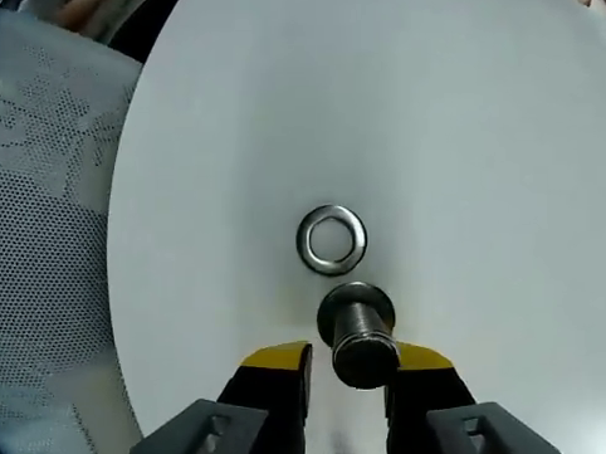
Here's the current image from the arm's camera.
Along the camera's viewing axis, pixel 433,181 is 13.8 cm out.
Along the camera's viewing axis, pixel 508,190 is 13.0 cm out.
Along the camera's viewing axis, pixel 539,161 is 12.7 cm out.
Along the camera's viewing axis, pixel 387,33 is 15.4 cm out.
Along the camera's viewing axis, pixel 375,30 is 15.6 cm out.
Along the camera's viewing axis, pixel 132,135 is 17.7 cm out.
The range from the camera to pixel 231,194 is 15.5 cm.
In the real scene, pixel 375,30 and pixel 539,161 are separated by 15.6 cm, point to point.
